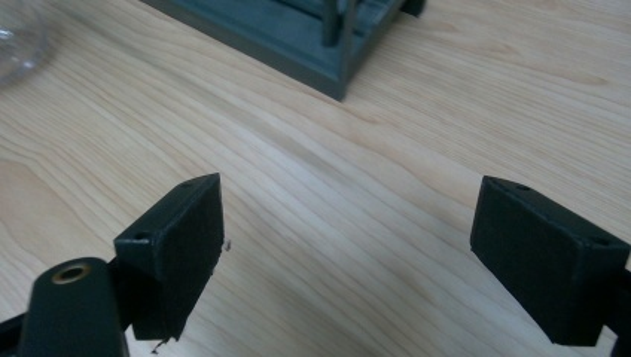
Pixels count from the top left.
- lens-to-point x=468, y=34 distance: 20 cm
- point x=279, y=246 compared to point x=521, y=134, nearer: point x=279, y=246
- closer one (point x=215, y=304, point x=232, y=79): point x=215, y=304
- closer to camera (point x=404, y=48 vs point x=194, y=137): point x=194, y=137
